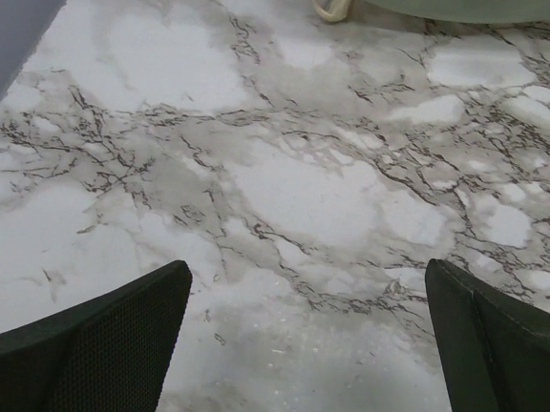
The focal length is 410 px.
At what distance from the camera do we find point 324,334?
7.13 inches

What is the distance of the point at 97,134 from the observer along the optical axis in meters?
0.24

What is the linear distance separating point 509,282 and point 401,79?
12.3 centimetres

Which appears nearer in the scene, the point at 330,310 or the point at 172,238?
the point at 330,310

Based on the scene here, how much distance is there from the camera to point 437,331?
0.13 meters

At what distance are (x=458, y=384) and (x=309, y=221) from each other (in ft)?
0.35

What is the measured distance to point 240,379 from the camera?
180mm

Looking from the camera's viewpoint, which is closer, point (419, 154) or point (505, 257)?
point (505, 257)

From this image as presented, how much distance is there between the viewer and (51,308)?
0.683ft

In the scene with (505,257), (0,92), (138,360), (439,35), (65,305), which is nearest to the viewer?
(138,360)

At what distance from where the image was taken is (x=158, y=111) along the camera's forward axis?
245 mm

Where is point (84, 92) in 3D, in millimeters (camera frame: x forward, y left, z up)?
(259, 110, 67)

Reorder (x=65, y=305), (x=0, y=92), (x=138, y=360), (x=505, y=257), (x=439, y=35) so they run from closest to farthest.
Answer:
1. (x=138, y=360)
2. (x=505, y=257)
3. (x=65, y=305)
4. (x=439, y=35)
5. (x=0, y=92)

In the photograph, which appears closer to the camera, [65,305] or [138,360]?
[138,360]

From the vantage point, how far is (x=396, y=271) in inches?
7.34

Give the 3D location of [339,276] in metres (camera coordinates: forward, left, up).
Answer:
(0.190, -0.030, -0.033)

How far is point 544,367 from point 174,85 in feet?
0.77

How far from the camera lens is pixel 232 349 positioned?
0.610ft

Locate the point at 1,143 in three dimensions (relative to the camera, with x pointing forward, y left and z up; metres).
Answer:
(0.253, 0.152, 0.035)

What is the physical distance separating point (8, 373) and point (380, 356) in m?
0.14

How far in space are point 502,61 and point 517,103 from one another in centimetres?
2.9

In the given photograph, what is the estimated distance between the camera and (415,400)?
0.538 ft

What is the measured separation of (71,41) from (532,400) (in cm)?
30.4
